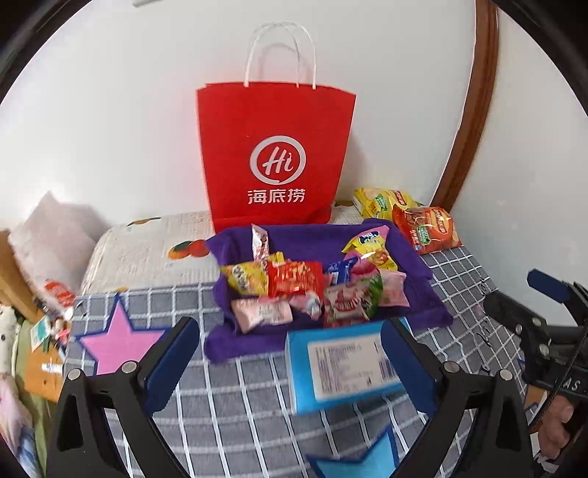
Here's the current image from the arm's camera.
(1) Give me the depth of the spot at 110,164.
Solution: Approximately 32.6 cm
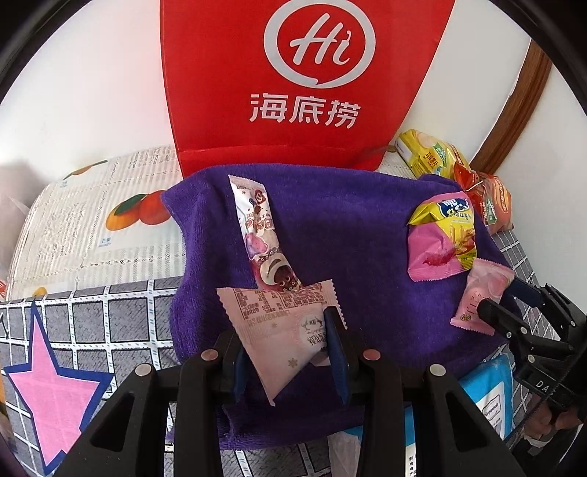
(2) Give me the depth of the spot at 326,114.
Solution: Approximately 16.7 cm
